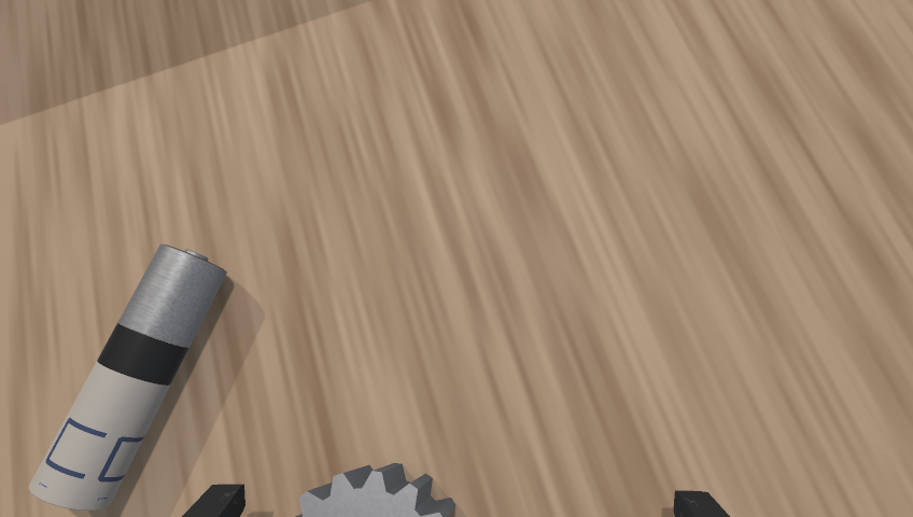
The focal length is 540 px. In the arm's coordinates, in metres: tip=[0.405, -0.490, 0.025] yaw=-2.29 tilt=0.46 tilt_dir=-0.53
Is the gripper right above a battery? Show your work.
Battery: at (128, 381)
Going straight down, the gripper lands at: (464, 488)
Offset right in the picture ~ -0.081 m
Offset up in the picture ~ 0.025 m
Picture right, in the arm's axes = (cos(yaw), sin(yaw)) = (cos(-2.29), sin(-2.29)) = (-0.659, -0.752)
Picture up, in the arm's axes = (-sin(yaw), cos(yaw)) = (0.752, -0.659)
Move = offset right * picture right + offset up * picture up = -0.081 * (-0.659, -0.752) + 0.025 * (0.752, -0.659) = (0.072, 0.044) m
New position = tip + move = (0.405, -0.490) + (0.072, 0.044) = (0.477, -0.446) m
Length of the move = sqrt(0.072**2 + 0.044**2) = 0.084 m
Lined up (within 0.02 m)? 0.084 >= 0.02, so no
